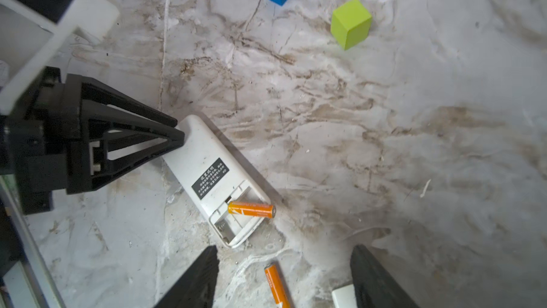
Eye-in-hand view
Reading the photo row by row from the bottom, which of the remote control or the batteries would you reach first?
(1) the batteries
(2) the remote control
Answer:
(1) the batteries
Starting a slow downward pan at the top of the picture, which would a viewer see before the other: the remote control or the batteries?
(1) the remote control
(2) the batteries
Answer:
(1) the remote control
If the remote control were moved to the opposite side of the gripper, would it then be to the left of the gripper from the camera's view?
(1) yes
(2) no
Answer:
(2) no
